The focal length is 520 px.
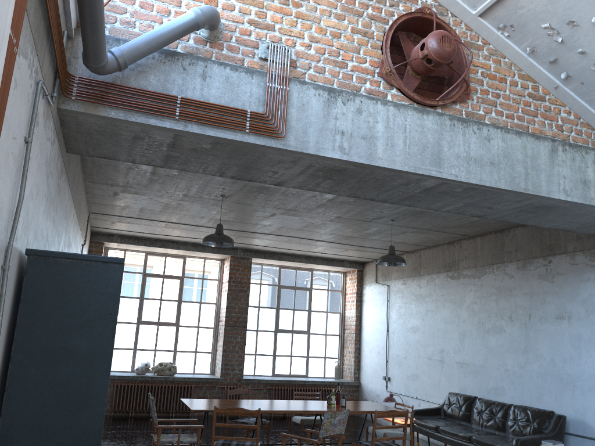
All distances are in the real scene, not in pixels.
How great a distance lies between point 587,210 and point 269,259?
817cm

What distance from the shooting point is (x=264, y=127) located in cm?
432

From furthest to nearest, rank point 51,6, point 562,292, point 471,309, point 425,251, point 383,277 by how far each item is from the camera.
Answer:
point 383,277, point 425,251, point 471,309, point 562,292, point 51,6

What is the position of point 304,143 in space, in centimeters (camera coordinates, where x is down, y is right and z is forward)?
(-69, 6, 446)

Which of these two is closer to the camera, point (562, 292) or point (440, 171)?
point (440, 171)

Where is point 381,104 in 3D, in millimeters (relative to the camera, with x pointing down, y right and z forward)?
(-1111, 785, 4816)

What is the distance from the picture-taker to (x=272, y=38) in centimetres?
466

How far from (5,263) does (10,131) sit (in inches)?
27.4

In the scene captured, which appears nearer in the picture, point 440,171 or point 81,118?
point 81,118

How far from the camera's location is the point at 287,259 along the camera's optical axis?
512 inches

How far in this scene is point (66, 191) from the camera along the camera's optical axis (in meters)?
5.26

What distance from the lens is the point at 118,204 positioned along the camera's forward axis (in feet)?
28.7

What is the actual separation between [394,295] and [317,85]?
827 cm

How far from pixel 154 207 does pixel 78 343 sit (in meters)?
5.92

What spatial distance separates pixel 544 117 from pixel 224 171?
3.54m

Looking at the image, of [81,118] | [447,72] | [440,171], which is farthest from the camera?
[447,72]

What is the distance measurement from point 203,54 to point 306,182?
64.5 inches

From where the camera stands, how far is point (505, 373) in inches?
334

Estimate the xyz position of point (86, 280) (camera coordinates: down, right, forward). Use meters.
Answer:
(0.35, -1.30, 3.17)

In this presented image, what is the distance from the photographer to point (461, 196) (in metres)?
5.49

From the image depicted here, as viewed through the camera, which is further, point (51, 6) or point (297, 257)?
point (297, 257)

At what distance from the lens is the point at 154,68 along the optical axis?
412cm

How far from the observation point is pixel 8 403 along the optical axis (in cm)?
291
